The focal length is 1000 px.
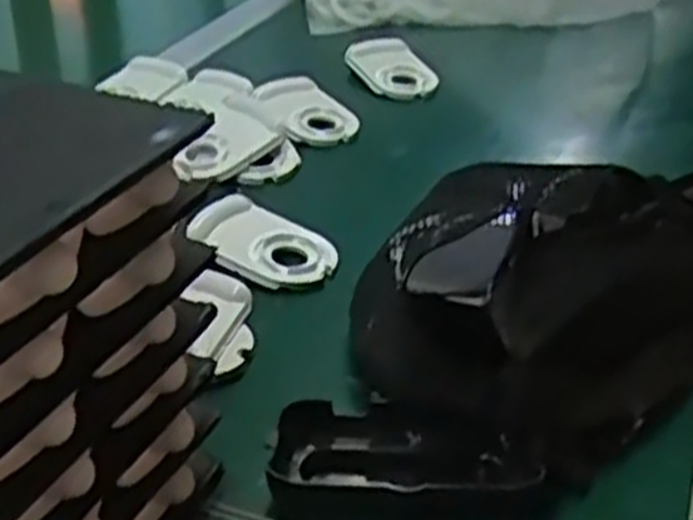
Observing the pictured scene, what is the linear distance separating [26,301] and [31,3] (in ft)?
4.448

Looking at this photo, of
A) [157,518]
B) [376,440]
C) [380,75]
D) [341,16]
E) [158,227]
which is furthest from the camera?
[341,16]

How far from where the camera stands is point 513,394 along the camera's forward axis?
0.416 meters

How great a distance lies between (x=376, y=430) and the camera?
0.440 metres

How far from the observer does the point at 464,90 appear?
3.734 ft

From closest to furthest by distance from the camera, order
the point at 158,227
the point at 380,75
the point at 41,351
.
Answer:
the point at 41,351 → the point at 158,227 → the point at 380,75

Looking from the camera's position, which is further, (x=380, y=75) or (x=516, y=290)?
(x=380, y=75)

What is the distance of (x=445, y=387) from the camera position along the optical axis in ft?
1.409

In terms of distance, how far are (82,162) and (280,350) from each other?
22.4 cm

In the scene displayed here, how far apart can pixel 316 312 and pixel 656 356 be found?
0.183 metres

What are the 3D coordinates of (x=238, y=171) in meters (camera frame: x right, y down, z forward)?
(-0.073, -0.060, 0.682)

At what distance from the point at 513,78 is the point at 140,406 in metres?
0.779

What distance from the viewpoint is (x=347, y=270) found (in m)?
0.574

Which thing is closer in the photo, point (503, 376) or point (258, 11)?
point (503, 376)

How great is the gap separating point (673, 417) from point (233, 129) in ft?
1.202

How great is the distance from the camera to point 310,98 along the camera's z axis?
2.568 ft

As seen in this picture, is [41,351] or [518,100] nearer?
[41,351]

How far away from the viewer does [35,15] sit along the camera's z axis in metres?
1.535

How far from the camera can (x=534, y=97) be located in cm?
105.6

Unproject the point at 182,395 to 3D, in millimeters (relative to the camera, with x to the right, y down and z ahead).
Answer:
(-64, 53, 390)

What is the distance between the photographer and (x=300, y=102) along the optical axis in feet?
2.547

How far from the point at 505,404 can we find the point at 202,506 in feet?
0.438

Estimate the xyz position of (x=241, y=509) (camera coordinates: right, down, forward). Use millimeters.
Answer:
(-44, 104, 417)
